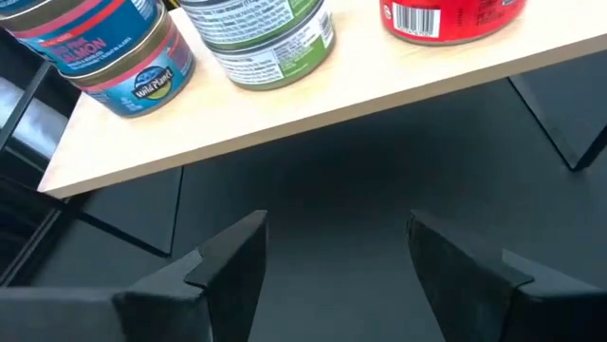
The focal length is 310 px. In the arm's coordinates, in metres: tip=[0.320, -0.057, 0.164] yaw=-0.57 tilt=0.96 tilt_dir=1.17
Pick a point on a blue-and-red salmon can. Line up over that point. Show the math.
Blue-and-red salmon can: at (137, 84)
Going straight down, the gripper lands at: (369, 313)
Offset right in the image ~ -0.131 m
Offset up in the image ~ 0.124 m
Image right, in the arm's axes = (cos(yaw), sin(yaw)) = (cos(-0.57), sin(-0.57)) = (0.842, -0.540)
Image up, in the arm's axes = (-sin(yaw), cos(yaw)) = (0.540, 0.842)
Move = offset right * image right + offset up * image up = -0.131 * (0.842, -0.540) + 0.124 * (0.540, 0.842) = (-0.043, 0.175) m
Goal = tip + move = (0.320, -0.057) + (-0.043, 0.175) = (0.277, 0.118) m
Distance to move = sqrt((-0.043)**2 + 0.175**2) = 0.180 m
Lined up before the move (within 0.02 m)? 0.180 >= 0.02, so no
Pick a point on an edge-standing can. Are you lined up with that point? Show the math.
Edge-standing can: at (264, 66)
Going straight down, the gripper lands at: (369, 313)
Offset right in the image ~ -0.039 m
Offset up in the image ~ 0.115 m
Image right, in the arm's axes = (cos(yaw), sin(yaw)) = (cos(-0.57), sin(-0.57)) = (0.842, -0.540)
Image up, in the arm's axes = (-sin(yaw), cos(yaw)) = (0.540, 0.842)
Move = offset right * image right + offset up * image up = -0.039 * (0.842, -0.540) + 0.115 * (0.540, 0.842) = (0.029, 0.118) m
Goal = tip + move = (0.320, -0.057) + (0.029, 0.118) = (0.349, 0.061) m
Distance to move = sqrt(0.029**2 + 0.118**2) = 0.122 m
Lined up (within 0.02 m)? 0.122 >= 0.02, so no
